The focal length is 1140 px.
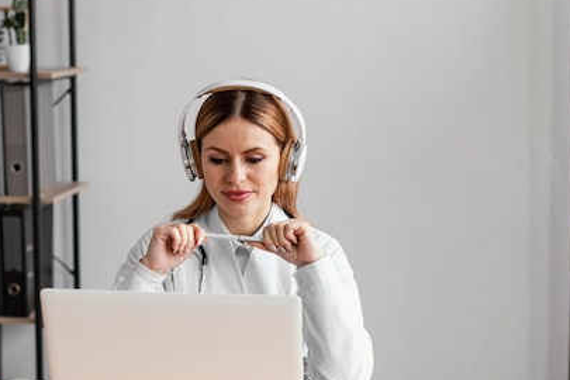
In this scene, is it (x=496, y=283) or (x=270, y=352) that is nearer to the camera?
(x=270, y=352)

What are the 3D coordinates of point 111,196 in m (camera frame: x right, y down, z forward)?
(-0.58, 0.02, 3.82)

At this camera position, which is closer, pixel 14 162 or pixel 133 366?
pixel 133 366

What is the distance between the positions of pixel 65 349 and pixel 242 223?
67 cm

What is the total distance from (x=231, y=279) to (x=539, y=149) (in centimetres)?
154

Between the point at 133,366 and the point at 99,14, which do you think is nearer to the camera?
the point at 133,366

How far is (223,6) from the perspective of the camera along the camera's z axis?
3688 millimetres

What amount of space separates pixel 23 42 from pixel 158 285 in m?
1.50

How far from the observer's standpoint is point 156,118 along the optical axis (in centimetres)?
376

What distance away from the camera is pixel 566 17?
11.6 ft

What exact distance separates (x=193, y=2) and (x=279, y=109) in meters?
1.39

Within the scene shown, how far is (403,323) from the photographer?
3.76 metres

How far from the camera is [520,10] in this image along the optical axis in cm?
357

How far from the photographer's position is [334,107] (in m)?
3.68

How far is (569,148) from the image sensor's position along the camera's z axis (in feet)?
11.7

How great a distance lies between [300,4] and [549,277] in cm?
117

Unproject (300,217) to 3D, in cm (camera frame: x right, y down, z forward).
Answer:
(3, 6, 252)

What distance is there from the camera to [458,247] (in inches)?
146

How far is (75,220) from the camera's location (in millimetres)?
3797

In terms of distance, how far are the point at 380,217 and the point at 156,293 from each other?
1973mm

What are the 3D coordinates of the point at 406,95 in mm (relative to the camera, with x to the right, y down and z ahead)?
(383, -300, 3652)
